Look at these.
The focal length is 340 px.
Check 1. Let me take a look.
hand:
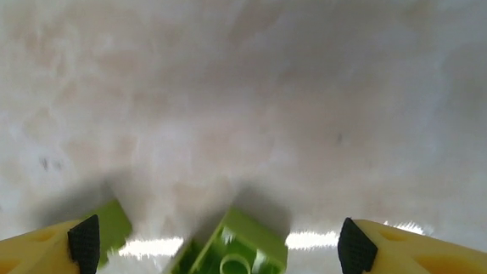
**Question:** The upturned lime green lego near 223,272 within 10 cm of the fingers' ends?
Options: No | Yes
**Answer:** Yes

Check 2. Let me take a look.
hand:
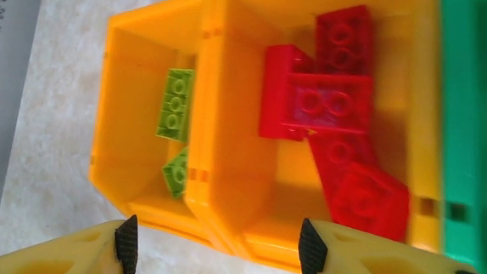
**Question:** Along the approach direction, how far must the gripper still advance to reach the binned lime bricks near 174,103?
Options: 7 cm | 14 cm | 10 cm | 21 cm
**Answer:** 21 cm

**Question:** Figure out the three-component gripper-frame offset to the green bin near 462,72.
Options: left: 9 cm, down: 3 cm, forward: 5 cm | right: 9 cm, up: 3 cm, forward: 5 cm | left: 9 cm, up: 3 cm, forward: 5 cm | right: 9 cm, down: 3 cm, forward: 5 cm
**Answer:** right: 9 cm, up: 3 cm, forward: 5 cm

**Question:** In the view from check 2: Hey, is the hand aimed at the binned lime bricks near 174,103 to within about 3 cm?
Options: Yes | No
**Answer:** No

